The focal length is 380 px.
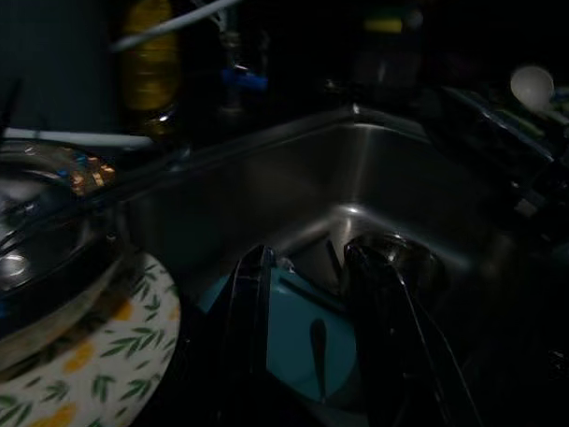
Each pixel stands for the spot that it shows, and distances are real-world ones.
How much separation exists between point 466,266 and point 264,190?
1.143 feet

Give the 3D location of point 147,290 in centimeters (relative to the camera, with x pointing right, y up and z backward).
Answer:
(-8.9, -4.9, -24.2)

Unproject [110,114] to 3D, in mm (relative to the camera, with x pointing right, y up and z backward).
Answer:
(-176, 101, -381)

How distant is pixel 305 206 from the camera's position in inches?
25.06

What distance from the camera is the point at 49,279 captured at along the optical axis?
157mm

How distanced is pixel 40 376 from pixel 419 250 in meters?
0.49

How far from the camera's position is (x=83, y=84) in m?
0.34

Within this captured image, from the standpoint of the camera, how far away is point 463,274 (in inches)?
23.46

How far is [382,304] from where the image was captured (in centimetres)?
7.9

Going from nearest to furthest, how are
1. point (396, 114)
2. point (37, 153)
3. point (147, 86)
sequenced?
point (37, 153) < point (147, 86) < point (396, 114)

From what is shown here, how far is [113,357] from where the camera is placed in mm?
199

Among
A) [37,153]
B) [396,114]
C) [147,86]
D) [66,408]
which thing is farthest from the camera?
[396,114]

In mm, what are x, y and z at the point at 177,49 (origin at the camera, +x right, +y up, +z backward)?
(-131, 199, -457)

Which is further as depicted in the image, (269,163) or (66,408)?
(269,163)

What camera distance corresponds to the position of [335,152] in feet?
2.10

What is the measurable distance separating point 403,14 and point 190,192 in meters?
0.58

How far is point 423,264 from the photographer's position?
54.4 cm

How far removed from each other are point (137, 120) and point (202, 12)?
0.490ft

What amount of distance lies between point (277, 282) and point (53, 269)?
1.296 feet

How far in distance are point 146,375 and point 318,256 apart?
452 millimetres

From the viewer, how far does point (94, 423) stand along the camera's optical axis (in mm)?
170

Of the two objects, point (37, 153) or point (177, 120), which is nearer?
point (37, 153)
